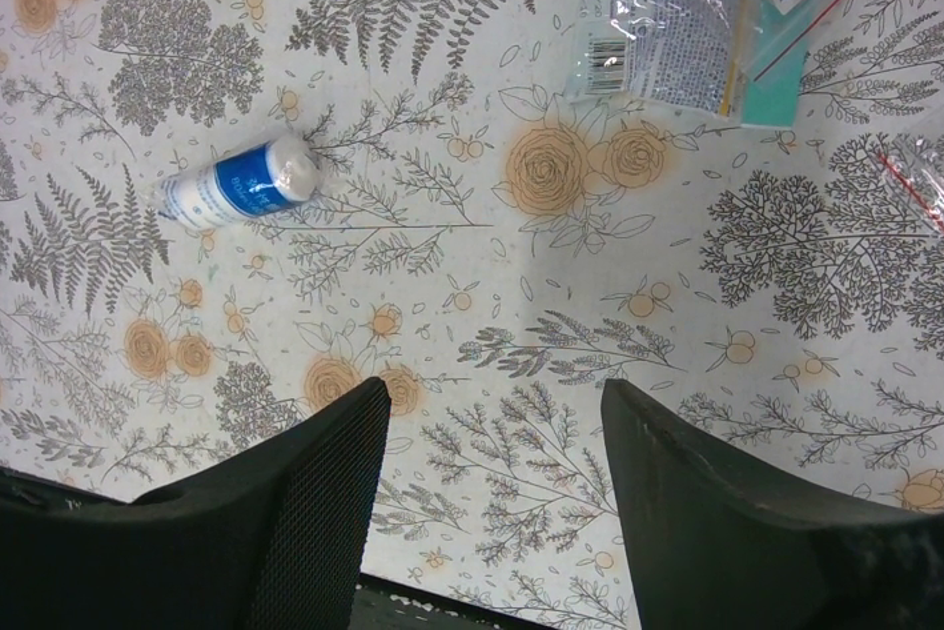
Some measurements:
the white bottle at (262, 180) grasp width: 3.2 cm
